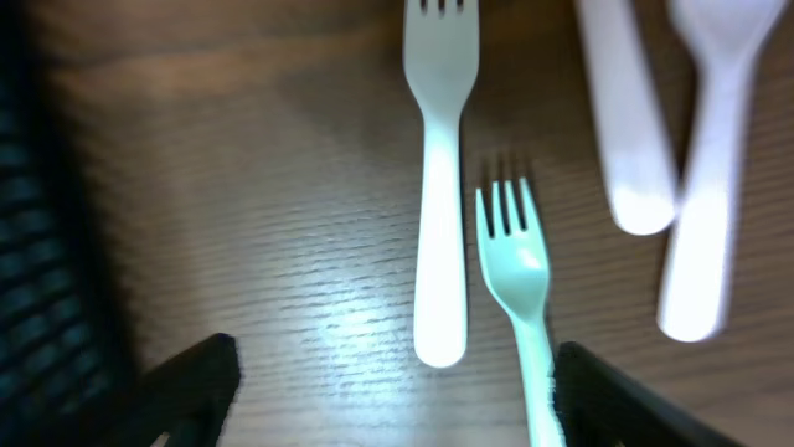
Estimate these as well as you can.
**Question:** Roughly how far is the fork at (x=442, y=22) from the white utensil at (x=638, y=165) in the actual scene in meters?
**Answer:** 0.087

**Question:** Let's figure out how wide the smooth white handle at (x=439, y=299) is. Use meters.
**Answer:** 0.018

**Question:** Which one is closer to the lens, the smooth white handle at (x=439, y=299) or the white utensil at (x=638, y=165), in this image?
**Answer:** white utensil

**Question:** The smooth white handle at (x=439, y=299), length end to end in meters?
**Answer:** 0.104

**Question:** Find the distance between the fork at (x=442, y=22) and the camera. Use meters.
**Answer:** 0.141

